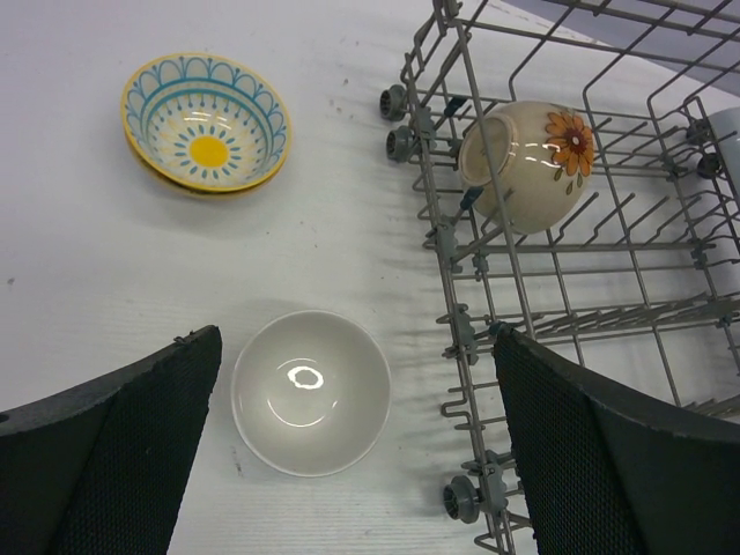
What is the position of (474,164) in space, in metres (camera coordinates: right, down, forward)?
(0.081, -0.097, 0.375)

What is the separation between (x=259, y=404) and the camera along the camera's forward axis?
35.2 cm

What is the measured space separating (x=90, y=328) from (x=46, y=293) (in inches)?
1.61

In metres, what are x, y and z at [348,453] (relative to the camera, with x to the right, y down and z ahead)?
(-0.021, 0.126, 0.327)

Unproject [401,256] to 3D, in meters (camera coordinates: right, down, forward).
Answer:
(0.023, -0.024, 0.434)

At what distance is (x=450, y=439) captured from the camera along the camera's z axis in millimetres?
401

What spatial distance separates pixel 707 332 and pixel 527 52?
16.06 inches

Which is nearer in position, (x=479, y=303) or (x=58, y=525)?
(x=58, y=525)

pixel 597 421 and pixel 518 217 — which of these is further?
pixel 518 217

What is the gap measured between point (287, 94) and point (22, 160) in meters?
0.228

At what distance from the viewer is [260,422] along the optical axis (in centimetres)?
34.5

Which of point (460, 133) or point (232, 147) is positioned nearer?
point (232, 147)

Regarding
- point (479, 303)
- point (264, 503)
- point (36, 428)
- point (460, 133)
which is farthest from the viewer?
point (460, 133)

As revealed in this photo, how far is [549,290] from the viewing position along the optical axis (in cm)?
47.5

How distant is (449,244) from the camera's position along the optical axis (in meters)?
0.359

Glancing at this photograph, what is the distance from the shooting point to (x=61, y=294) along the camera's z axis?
331 millimetres

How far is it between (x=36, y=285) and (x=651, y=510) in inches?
15.43

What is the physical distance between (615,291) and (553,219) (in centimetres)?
19.7

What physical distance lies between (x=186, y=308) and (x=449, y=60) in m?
0.284

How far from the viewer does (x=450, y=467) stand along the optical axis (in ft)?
1.294

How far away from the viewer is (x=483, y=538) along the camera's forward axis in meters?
0.376

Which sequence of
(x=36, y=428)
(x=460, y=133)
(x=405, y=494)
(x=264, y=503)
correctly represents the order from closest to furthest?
1. (x=36, y=428)
2. (x=264, y=503)
3. (x=405, y=494)
4. (x=460, y=133)

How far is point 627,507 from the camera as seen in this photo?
77 millimetres
